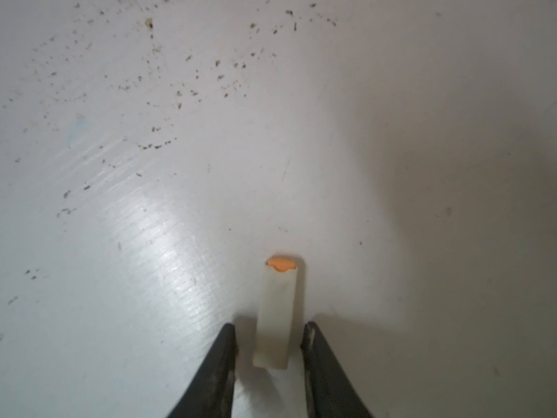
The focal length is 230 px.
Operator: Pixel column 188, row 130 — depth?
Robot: 9.5 centimetres
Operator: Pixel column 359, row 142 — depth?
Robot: 9.8 centimetres
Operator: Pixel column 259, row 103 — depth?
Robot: 9.6 centimetres
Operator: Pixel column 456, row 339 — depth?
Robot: 10.1 centimetres
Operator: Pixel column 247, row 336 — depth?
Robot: 9.7 centimetres
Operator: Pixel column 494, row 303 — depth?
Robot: 10.1 centimetres
